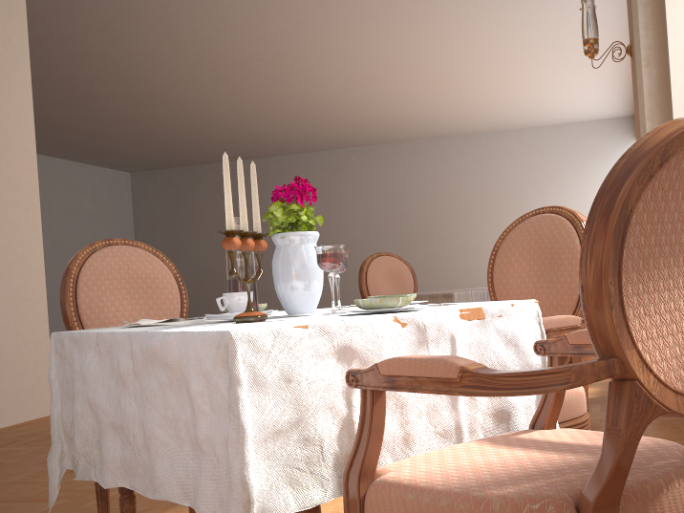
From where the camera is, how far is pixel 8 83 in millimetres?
5792

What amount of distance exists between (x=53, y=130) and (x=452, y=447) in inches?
619

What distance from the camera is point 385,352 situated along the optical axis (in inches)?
59.7

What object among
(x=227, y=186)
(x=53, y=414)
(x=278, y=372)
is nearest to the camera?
(x=278, y=372)

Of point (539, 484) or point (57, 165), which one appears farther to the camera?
point (57, 165)

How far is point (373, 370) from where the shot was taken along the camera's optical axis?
51.1 inches

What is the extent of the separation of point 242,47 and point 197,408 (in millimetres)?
10478

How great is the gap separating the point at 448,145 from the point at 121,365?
59.3 ft

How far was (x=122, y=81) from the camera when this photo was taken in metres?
12.8

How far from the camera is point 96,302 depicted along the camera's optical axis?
248 centimetres

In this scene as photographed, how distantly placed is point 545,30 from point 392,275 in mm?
7474

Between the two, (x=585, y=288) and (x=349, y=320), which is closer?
(x=585, y=288)

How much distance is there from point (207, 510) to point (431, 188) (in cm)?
1823

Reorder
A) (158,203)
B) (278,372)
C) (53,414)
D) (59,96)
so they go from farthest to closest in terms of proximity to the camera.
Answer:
(158,203) > (59,96) > (53,414) > (278,372)

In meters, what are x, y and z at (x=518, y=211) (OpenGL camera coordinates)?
(3.93, 1.00, -18.77)

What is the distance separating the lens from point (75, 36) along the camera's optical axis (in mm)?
10563

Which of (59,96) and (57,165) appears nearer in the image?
(59,96)

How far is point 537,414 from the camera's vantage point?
1.64m

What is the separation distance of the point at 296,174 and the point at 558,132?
20.2ft

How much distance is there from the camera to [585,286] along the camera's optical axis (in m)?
1.07

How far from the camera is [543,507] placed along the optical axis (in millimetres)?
1122

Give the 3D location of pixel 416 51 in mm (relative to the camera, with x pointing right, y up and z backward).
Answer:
(1051, 2898, -12042)

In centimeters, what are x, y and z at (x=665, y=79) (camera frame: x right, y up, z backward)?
(168, 92, -437)
